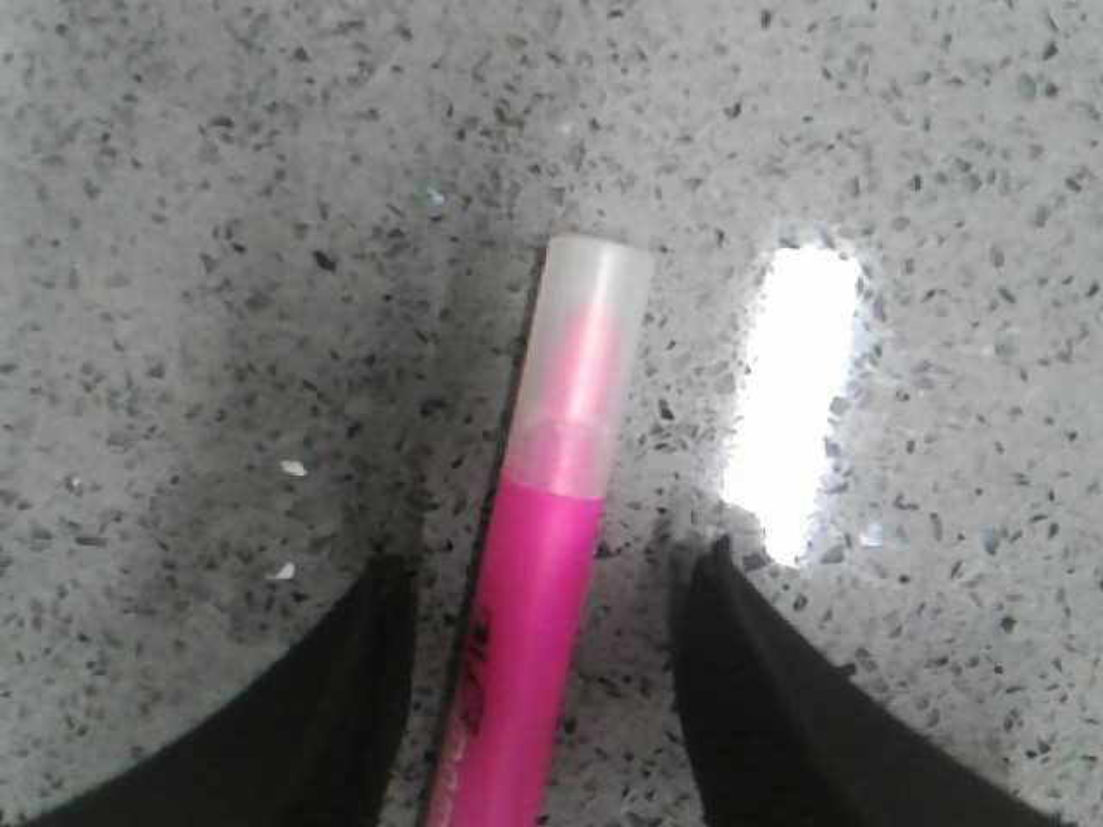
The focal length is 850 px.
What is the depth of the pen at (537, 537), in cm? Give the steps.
Real size ≈ 1.5 cm
Edge pixels: (488, 527), (593, 549)
Size in the image = √((593 - 488)² + (549 - 527)²) = 107 px
Depth = focal length · real size / size in the image = 850 · 1.5 / 107 = 11.9 cm
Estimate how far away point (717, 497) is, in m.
0.130
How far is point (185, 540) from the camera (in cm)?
13.3
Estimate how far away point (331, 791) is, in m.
0.072
